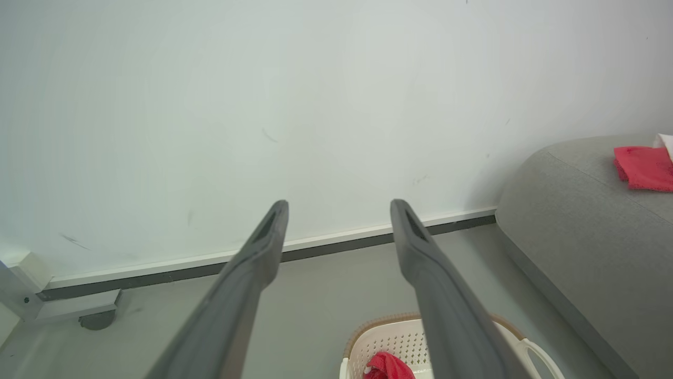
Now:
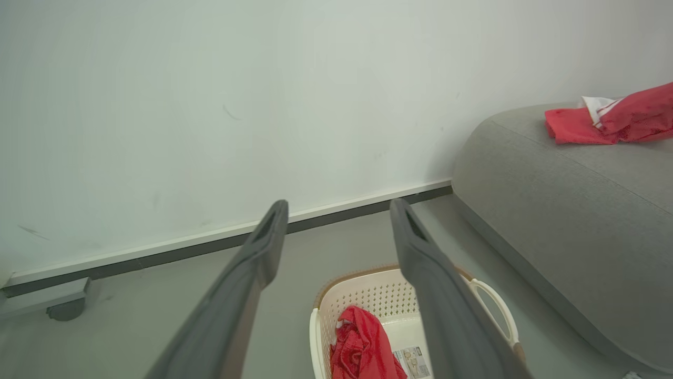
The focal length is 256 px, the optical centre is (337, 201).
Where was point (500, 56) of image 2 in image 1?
[561, 81]
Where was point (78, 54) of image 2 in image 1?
[123, 75]
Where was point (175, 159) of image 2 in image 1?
[211, 179]
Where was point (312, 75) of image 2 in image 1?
[354, 98]
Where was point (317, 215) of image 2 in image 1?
[348, 239]
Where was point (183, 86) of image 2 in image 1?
[223, 108]
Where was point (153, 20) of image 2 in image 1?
[197, 43]
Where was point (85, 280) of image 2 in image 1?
[117, 292]
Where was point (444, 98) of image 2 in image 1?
[494, 124]
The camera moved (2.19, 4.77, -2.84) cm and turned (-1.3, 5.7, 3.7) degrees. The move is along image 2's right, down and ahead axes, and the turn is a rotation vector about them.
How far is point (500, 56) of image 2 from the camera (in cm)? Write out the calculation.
Match in image 1: (561, 81)
Lens distortion: too large to triangulate
Depth by eye ≈ 63.8 cm
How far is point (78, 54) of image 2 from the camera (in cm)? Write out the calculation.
Match in image 1: (123, 75)
Lens distortion: too large to triangulate
Depth by eye ≈ 37.3 cm
